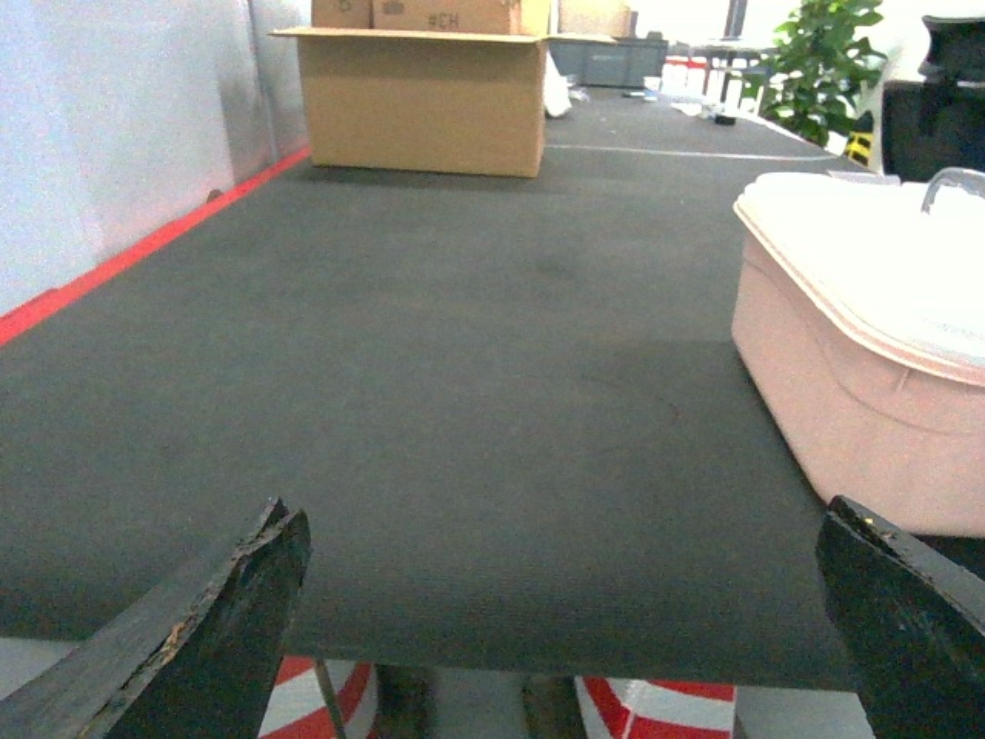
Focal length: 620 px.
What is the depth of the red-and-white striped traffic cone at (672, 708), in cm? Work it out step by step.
Real size ~ 23.2 cm
Opposite edges: (580, 708), (733, 708)
Size in pixels = 733 - 580 = 153 px
Distance = focal length * real size / size in pixels = 620 * 23.2 / 153 = 94.0 cm
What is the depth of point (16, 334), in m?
0.61
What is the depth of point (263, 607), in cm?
8.6
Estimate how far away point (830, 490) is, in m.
0.40
